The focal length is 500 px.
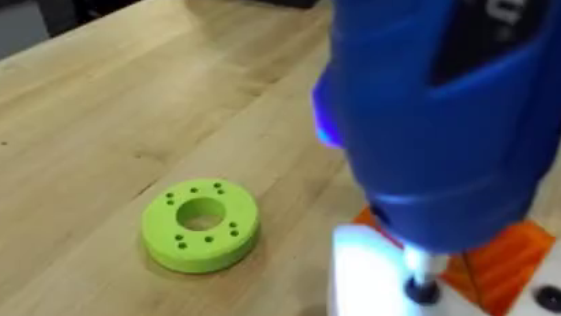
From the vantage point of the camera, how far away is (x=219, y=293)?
0.349 metres

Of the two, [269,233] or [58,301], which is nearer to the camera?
[58,301]

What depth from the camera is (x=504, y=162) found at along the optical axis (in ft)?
0.337

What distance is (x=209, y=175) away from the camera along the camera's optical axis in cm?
45.3

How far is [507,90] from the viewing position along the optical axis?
0.091m

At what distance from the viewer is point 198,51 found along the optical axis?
2.164 ft

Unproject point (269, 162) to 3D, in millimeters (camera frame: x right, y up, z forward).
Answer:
(-10, -4, 470)

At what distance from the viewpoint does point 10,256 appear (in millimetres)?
378

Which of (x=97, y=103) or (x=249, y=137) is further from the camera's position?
(x=97, y=103)

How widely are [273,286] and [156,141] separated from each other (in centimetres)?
21.4

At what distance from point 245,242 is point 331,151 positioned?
0.158m

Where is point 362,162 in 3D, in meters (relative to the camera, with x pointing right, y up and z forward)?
(0.019, -0.001, 0.115)

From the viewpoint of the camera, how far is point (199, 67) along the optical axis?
624mm

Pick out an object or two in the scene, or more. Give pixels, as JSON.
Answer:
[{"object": "lime-green ring", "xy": [202, 226]}]

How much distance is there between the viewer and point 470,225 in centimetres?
11.6

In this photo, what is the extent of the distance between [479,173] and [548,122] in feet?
0.057

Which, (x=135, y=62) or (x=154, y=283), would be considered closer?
(x=154, y=283)

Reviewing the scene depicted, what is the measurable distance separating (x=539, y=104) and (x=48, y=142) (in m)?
0.483
